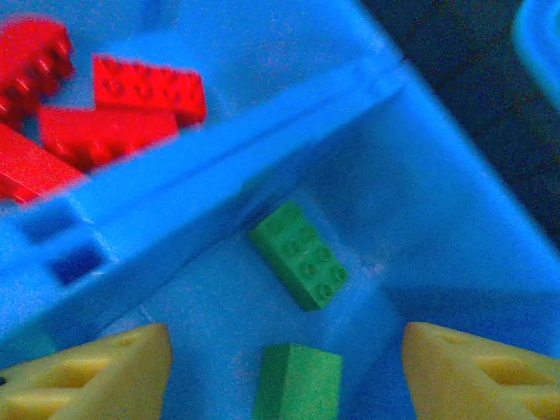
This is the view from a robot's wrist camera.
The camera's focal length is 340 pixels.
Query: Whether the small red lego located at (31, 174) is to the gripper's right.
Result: no
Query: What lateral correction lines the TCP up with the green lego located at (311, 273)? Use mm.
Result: Something like 17 millimetres right.
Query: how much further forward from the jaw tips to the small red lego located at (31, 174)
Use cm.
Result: It's 7.1 centimetres.
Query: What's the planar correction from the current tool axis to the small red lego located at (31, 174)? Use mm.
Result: Move 110 millimetres left and 22 millimetres up.
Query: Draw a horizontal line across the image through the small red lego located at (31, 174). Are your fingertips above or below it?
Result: In the image, the fingertips are below the small red lego located at (31, 174).
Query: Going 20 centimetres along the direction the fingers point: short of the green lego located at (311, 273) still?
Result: no
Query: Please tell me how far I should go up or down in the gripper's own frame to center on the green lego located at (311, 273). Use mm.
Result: Shift 52 millimetres down.
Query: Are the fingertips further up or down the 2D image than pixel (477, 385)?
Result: The fingertips are further up in the 2D image.
